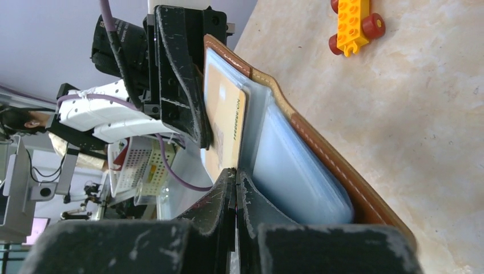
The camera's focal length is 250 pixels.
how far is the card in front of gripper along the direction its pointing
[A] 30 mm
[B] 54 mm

A

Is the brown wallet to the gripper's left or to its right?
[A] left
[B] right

B

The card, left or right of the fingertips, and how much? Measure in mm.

Left: 6 mm

